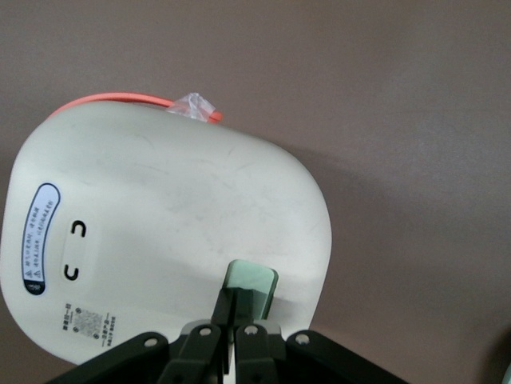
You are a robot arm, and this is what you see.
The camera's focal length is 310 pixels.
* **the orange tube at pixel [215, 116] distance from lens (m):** 0.183
